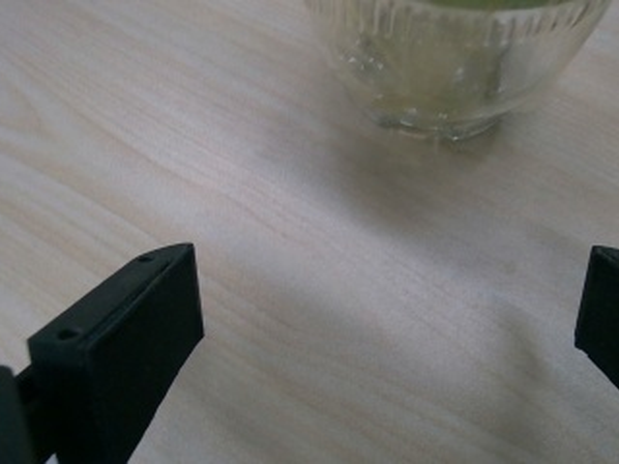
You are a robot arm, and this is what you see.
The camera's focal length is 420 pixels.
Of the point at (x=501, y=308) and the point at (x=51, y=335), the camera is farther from the point at (x=501, y=308).
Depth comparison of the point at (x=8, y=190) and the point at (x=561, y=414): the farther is the point at (x=8, y=190).
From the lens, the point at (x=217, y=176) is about 13.5 cm away.
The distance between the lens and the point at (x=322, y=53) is 15.0 cm.
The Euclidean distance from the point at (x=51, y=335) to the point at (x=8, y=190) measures 10.3 cm.
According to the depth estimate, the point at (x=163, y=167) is 13.8 cm from the camera.
